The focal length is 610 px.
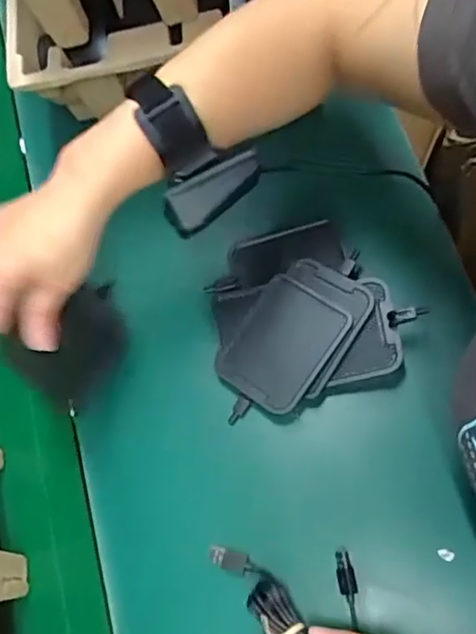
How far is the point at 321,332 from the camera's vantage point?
1.577 feet

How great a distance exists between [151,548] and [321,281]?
11.43 inches

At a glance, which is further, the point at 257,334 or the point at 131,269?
the point at 131,269

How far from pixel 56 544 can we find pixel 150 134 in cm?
35.4

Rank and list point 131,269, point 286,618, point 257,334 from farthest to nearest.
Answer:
point 131,269 → point 257,334 → point 286,618

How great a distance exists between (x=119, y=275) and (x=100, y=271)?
0.017 metres

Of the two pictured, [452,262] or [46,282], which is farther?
[452,262]

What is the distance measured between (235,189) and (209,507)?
0.308 m

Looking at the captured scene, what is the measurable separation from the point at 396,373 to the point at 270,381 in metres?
0.098

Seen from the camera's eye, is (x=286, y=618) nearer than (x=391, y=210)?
Yes

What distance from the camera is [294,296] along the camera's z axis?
50.0 cm

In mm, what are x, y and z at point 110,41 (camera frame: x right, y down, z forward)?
(-100, -217, 517)

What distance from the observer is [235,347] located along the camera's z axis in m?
0.501

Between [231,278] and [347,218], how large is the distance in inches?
4.49

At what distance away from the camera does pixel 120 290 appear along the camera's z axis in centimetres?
56.2

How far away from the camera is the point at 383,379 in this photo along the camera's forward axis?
0.469 meters

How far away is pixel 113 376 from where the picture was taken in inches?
22.47

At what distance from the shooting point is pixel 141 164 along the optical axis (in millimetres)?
400

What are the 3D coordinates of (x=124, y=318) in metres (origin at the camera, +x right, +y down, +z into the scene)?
(-0.103, 0.004, 0.568)

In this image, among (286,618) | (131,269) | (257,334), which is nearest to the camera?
(286,618)

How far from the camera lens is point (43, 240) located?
39.8 centimetres

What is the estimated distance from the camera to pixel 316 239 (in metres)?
0.548

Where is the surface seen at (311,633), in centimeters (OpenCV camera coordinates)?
(5.0, 21.6, 39.4)
